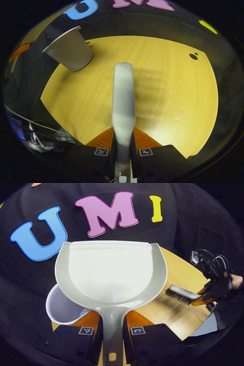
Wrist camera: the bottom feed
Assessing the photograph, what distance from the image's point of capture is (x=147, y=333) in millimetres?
65

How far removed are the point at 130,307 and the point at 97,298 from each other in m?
0.054

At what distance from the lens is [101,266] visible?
0.492ft

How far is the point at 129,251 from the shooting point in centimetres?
16.1

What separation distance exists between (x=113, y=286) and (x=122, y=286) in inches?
0.60

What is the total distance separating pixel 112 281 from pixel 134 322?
3.21 inches

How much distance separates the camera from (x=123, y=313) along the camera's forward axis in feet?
0.359

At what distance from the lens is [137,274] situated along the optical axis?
0.159 m

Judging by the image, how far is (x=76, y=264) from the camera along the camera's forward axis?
0.143 metres

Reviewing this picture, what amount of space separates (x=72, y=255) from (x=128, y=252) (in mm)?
98

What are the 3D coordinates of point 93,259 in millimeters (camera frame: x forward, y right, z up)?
(149, -48, 30)

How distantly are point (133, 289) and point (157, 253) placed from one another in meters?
0.089

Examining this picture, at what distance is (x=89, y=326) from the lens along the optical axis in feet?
0.268

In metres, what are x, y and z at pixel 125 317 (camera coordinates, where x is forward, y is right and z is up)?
(0.104, 0.006, -0.060)

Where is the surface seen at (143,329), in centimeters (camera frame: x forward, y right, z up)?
(7.2, 2.2, -5.8)

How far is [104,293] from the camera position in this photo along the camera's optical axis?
14.4 cm

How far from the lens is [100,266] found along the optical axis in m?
0.150

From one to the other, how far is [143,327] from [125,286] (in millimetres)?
87
